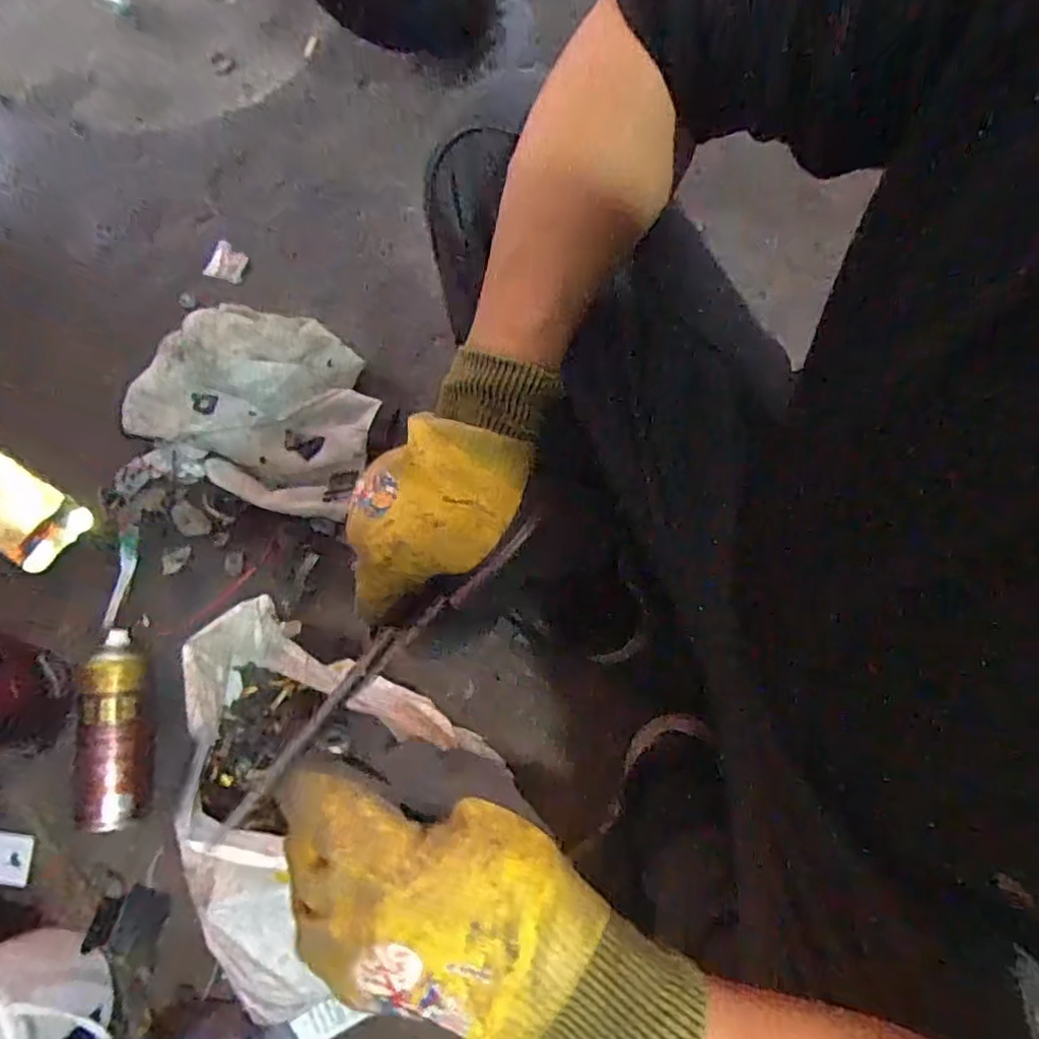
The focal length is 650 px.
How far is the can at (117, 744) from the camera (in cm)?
64.9
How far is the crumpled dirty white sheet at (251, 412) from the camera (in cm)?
71.1
